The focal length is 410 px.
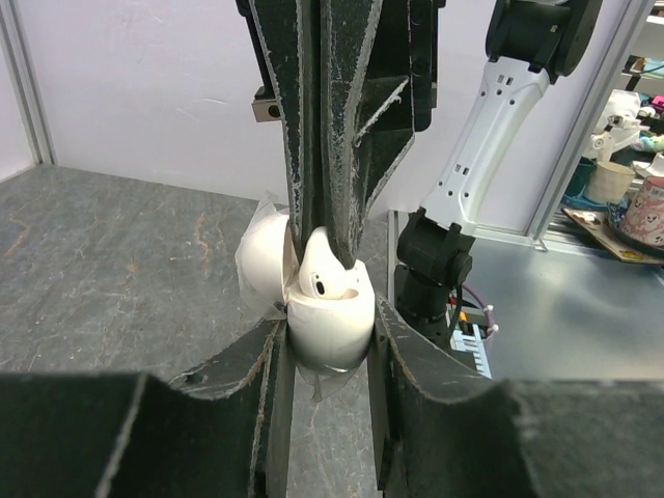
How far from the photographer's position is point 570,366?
1.723 feet

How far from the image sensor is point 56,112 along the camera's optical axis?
793 mm

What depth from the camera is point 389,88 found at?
14.4cm

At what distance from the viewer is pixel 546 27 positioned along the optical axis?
0.404 m

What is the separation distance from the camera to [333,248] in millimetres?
114

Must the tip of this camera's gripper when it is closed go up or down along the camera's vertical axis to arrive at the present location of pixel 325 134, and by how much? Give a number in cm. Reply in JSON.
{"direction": "up", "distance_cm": 5.1}

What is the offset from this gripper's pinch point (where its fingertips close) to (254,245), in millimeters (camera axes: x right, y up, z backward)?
(-21, 20, 41)

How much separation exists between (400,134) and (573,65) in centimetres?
38.8

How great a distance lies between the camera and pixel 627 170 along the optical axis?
3.109 feet

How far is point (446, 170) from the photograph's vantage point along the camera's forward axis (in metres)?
0.474

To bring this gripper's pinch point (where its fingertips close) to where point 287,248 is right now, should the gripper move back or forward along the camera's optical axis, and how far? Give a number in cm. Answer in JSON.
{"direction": "back", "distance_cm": 3.4}

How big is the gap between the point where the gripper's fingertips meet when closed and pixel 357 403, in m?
0.323

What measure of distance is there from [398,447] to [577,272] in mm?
789

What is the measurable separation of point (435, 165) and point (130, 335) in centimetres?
59.3

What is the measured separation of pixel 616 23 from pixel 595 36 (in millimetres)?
32

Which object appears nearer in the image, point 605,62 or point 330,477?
point 330,477

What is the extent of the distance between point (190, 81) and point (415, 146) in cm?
43.1

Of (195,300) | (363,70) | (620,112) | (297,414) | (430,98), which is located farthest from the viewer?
(620,112)

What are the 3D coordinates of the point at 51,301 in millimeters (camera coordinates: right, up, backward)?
(-355, -63, -498)

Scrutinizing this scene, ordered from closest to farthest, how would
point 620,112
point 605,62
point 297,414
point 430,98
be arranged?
point 430,98 < point 297,414 < point 605,62 < point 620,112

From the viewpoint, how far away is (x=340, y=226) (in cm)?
11.3

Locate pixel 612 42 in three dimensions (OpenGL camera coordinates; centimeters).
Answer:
(43.7, 33.2, -64.0)

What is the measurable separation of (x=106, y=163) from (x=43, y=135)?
130 millimetres

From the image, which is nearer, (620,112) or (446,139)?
(446,139)

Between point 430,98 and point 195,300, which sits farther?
point 195,300

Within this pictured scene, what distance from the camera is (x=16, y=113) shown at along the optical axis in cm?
76.8

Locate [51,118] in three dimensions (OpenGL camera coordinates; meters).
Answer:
(-0.571, 0.262, -0.801)
